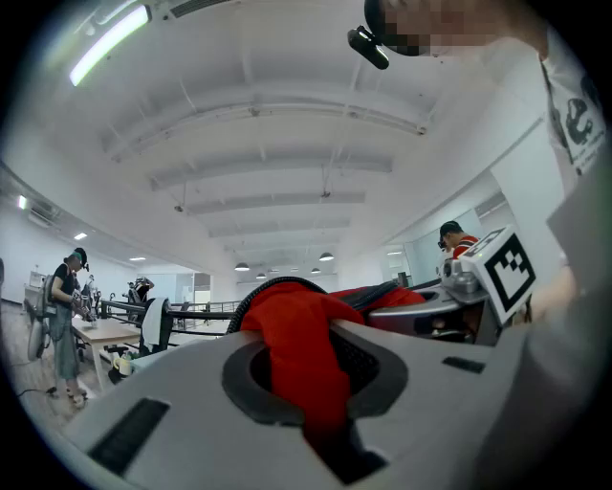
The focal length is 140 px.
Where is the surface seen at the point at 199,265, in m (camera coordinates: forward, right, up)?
(4.623, -4.047, -0.783)

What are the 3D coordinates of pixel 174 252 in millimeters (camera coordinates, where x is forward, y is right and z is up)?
(3412, -3991, -225)

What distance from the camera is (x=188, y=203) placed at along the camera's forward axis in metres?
3.56

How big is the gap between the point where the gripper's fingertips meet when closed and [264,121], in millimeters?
2843

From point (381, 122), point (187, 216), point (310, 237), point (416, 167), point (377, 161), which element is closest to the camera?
point (381, 122)

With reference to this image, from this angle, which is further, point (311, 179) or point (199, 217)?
point (199, 217)

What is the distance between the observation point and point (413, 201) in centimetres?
264.7

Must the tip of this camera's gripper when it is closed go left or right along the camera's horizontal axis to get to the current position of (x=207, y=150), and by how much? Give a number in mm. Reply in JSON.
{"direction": "left", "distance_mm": 1949}

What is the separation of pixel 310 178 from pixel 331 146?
1.02 metres

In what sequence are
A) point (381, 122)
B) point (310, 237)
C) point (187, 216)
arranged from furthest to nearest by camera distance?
1. point (310, 237)
2. point (187, 216)
3. point (381, 122)

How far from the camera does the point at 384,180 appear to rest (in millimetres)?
3377

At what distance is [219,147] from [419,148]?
12.824 ft

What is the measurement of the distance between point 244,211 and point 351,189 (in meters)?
3.45

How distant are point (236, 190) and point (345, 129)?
3021 millimetres

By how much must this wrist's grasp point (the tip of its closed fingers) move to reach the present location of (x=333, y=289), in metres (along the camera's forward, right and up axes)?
(7.974, 1.472, -2.553)

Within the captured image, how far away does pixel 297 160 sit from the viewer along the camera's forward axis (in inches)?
110.44

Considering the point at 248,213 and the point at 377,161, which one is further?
the point at 248,213

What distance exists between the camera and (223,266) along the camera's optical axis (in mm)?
6343

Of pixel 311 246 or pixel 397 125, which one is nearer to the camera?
pixel 397 125

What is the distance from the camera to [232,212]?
14.384 feet

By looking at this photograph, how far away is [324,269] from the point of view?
8477mm

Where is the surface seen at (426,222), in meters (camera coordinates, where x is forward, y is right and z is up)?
(3.328, 3.324, 0.619)

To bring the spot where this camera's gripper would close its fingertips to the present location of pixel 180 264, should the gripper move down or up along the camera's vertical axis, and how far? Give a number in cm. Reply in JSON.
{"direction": "down", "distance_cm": 58.3}

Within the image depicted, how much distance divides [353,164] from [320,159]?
2.440 feet

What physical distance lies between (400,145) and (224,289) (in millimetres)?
8676

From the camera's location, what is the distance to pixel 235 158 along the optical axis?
2.52 meters

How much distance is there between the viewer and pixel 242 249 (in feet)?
21.54
